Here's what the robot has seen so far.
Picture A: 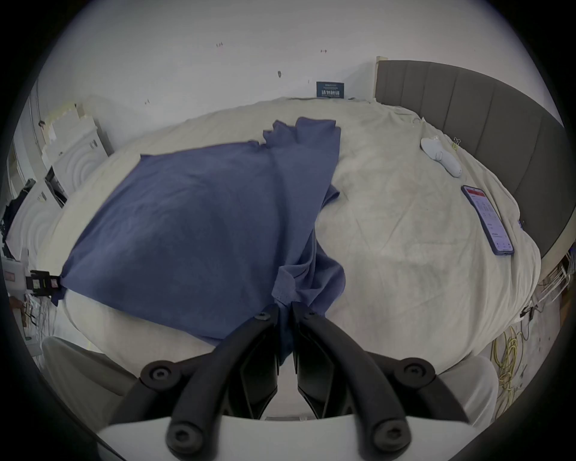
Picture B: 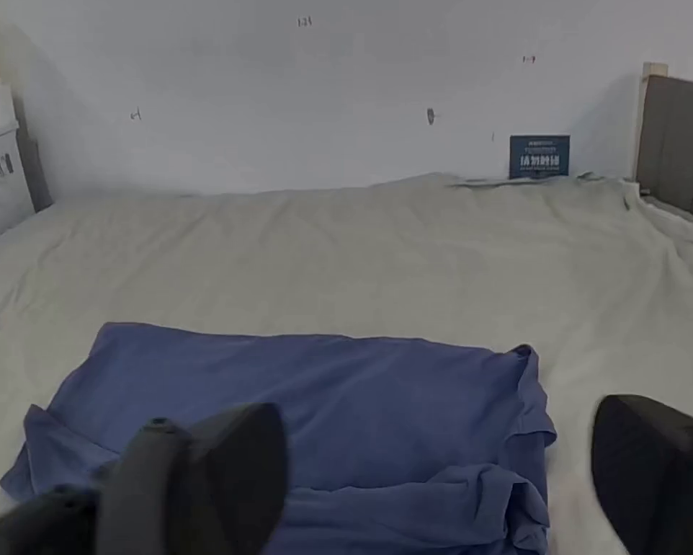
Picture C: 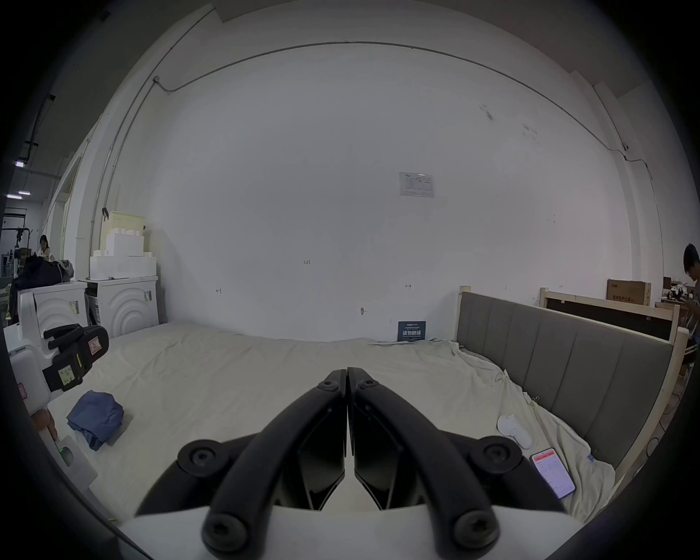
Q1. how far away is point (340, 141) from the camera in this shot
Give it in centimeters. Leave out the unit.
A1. 117.1

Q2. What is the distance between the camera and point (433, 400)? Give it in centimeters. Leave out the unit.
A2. 55.7

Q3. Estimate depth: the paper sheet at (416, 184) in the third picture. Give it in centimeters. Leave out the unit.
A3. 118.0

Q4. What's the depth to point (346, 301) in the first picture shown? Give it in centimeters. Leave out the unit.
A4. 14.2

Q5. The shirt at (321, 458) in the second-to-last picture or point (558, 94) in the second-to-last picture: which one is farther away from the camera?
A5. point (558, 94) in the second-to-last picture

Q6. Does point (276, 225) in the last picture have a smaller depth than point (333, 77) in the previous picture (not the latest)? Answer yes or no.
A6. No

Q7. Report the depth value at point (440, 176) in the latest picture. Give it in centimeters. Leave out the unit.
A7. 116.8

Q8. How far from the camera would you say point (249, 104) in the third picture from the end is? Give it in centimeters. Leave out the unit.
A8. 85.8

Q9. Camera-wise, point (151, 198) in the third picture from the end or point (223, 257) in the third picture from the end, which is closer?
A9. point (223, 257) in the third picture from the end

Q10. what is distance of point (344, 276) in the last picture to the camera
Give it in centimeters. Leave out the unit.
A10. 122.0

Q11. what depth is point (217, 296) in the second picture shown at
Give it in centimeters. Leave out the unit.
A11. 68.2

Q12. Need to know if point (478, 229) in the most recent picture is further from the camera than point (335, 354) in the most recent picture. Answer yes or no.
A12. Yes

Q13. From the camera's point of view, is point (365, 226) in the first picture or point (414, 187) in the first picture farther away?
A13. point (414, 187) in the first picture

